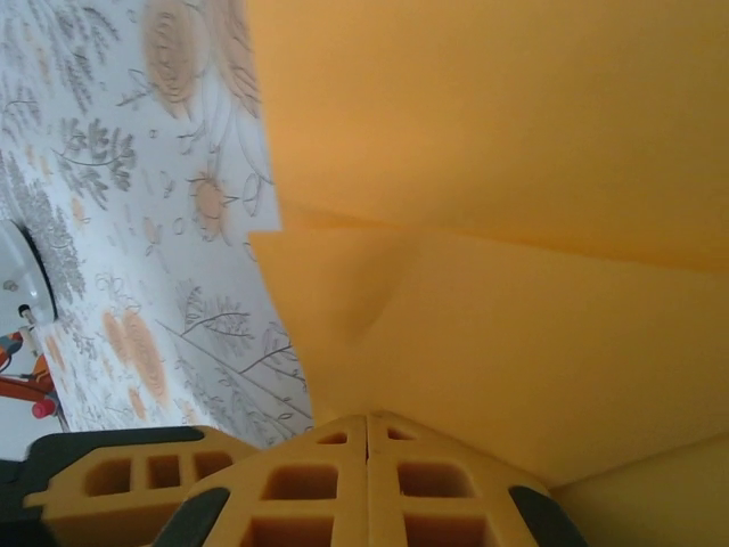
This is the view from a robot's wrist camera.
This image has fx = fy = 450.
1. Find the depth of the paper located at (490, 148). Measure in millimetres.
Depth: 57 mm.
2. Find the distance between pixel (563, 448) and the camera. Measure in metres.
Roughly 0.063 m from the viewpoint.
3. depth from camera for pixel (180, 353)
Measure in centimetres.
Its depth is about 16.7 cm.
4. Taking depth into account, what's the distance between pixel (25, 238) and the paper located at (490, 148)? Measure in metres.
I'd say 0.406 m.
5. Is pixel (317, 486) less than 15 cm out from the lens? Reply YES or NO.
YES
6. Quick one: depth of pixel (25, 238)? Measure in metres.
Pixel (25, 238) sits about 0.349 m away.
